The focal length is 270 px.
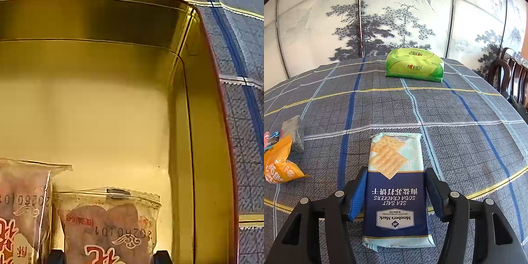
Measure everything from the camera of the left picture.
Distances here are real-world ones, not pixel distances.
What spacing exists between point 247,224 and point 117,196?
85 mm

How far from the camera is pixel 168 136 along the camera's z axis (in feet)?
0.552

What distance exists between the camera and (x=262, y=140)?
178 mm

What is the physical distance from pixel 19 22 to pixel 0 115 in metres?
0.073

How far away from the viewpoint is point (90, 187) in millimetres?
145

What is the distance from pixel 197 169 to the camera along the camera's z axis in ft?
0.495

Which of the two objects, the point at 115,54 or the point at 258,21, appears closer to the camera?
the point at 115,54

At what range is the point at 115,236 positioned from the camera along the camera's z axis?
0.344ft

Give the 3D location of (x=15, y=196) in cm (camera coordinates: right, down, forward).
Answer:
(-5.4, 2.9, 11.6)

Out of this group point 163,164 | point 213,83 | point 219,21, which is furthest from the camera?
point 219,21

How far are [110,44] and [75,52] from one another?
28 mm

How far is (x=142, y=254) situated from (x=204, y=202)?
0.046 m

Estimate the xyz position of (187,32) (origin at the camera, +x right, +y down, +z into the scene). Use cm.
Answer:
(3.8, -6.9, 17.7)

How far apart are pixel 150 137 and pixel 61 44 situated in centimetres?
10.1

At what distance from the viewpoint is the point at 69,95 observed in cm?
17.5

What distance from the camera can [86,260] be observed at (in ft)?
0.326

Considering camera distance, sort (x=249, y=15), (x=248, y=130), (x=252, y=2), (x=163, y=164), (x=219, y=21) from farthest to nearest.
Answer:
(x=252, y=2)
(x=249, y=15)
(x=219, y=21)
(x=248, y=130)
(x=163, y=164)

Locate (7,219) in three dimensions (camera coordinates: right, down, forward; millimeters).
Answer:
(-56, 38, 110)

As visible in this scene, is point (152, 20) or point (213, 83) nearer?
point (213, 83)

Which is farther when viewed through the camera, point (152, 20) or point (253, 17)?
point (253, 17)

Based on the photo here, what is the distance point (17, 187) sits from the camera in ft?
0.389

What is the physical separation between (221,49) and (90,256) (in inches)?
7.78

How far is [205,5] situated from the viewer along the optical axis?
0.258 m
